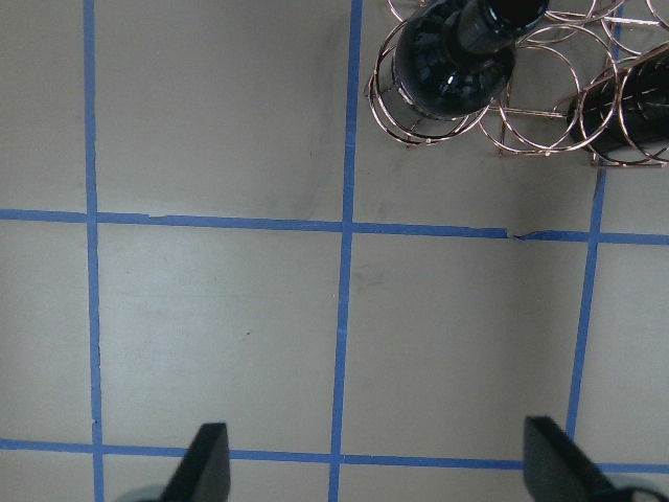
which nearer the spot at x=405, y=71 vs the spot at x=394, y=386:
The spot at x=405, y=71
range to the spot at x=439, y=145:
17.9 inches
estimated depth of the spot at x=404, y=307:
18.8 inches
camera range to the spot at x=521, y=436:
19.5 inches
